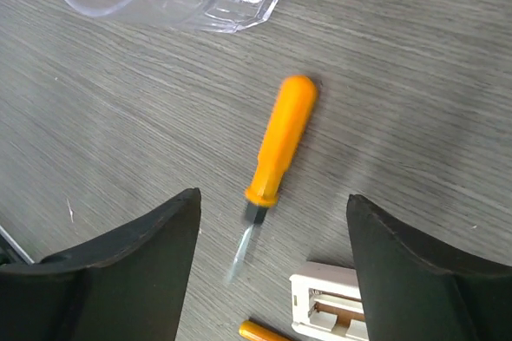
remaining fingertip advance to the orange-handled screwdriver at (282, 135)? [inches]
I'd say 1.7 inches.

